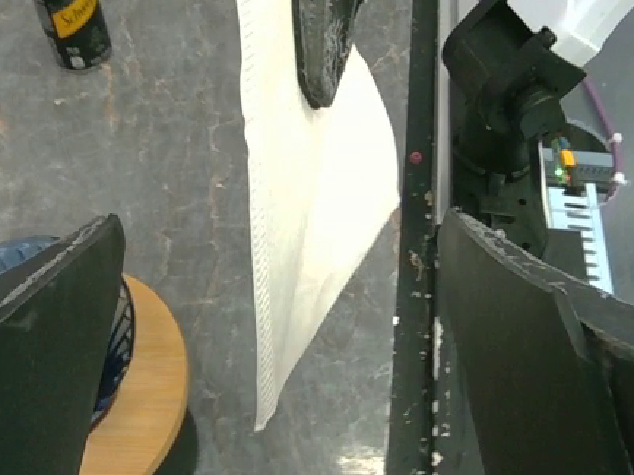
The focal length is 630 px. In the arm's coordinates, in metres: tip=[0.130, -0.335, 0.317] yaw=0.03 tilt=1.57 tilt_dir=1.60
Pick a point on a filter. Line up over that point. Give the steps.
Filter: pixel (313, 164)
Spot straight below the gripper: (281, 229)
Offset right in the image: about 0.009 m
Offset up in the image: about 0.017 m
Image right, in the arm's axes = (cos(yaw), sin(yaw)) = (cos(0.03), sin(0.03)) = (1.000, 0.030)
Image up, in the arm's axes = (-sin(yaw), cos(yaw)) = (-0.030, 1.000)
Move = offset right * image right + offset up * image up = 0.009 * (1.000, 0.030) + 0.017 * (-0.030, 1.000) = (0.008, 0.017) m
New position = tip + move = (0.130, -0.335) + (0.008, 0.017) = (0.138, -0.318) m
Length of the move = sqrt(0.008^2 + 0.017^2) = 0.019 m
Already lined up (within 0.02 m)? 0.019 < 0.02, so yes
